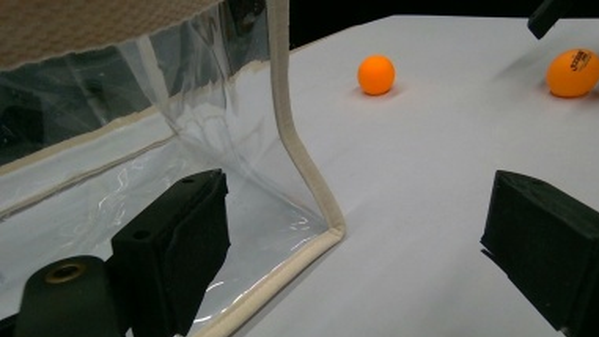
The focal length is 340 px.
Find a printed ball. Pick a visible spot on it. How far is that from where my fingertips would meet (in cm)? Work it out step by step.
Where the fingertips would meet: pixel (364, 208), depth ~ 11.2 cm
Printed ball: pixel (574, 73), depth ~ 28.6 cm
Ahead = object depth - fingertip depth = 28.6 - 11.2 = 17.4 cm
Right of the fingertips ~ 19.5 cm
Down from the fingertips ~ -10.4 cm
Straight-line distance = sqrt(ahead**2 + right**2 + down**2) = sqrt(17.4**2 + 19.5**2 + (-10.4)**2) = 28.1 cm
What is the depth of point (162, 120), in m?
0.40
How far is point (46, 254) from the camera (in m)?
0.23
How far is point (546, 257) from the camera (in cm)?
7.6
